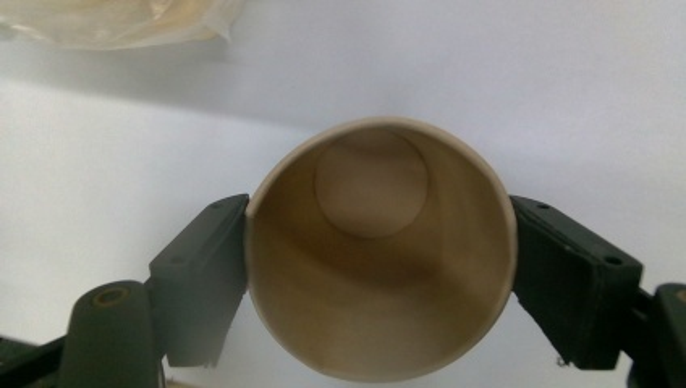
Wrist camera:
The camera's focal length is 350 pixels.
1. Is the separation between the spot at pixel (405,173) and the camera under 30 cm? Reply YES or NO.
YES.
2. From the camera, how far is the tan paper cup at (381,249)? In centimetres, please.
15.8 cm.
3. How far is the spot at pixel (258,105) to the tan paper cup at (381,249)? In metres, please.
0.115 m.
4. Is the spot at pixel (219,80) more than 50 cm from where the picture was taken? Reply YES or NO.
NO.
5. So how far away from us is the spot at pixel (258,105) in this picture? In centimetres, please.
20.9 cm.
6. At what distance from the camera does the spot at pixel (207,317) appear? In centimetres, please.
6.8 cm.
